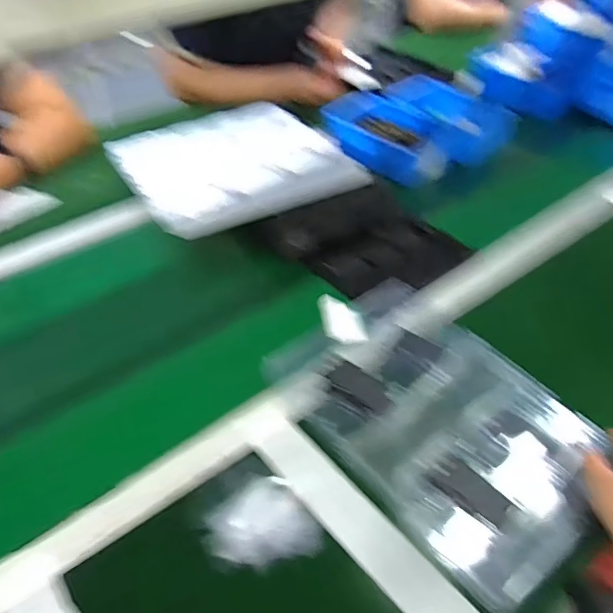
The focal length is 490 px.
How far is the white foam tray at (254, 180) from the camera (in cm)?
80.6
